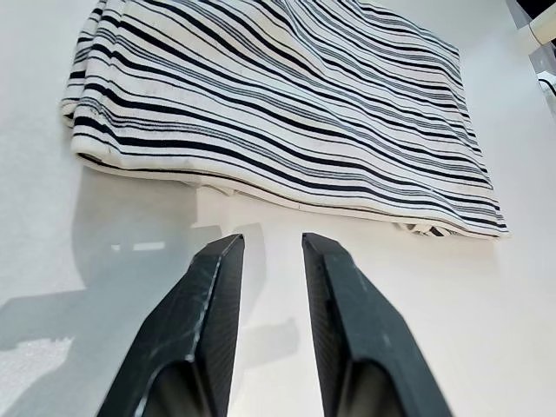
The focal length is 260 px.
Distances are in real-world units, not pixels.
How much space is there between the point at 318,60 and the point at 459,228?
17.0 centimetres

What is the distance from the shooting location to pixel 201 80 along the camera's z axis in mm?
145

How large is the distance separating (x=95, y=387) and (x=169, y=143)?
4.16 inches

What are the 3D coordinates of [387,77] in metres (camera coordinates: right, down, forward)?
(0.095, -0.126, 0.227)

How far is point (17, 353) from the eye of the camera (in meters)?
0.10

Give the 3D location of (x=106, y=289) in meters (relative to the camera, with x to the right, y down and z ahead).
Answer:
(-0.073, 0.028, 0.113)

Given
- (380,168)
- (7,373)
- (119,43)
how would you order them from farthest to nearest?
(380,168) → (119,43) → (7,373)

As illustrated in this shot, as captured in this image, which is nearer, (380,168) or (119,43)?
(119,43)

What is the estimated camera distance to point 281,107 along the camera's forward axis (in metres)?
0.16

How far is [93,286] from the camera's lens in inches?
4.38

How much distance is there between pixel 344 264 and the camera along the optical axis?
7.2cm

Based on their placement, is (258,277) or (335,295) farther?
(258,277)

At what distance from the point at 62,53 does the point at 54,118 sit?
0.128 feet

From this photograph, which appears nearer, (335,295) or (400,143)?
(335,295)

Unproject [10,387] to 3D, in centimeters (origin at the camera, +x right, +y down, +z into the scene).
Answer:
(-9.5, 5.8, 9.1)

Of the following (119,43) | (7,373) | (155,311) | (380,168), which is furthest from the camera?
(380,168)

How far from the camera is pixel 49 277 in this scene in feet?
0.35

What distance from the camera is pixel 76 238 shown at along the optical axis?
113 mm

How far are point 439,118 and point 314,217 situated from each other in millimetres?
171

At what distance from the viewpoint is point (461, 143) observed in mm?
245

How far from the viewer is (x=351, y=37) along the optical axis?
220mm

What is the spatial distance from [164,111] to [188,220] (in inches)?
2.13

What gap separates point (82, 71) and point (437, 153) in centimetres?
25.2
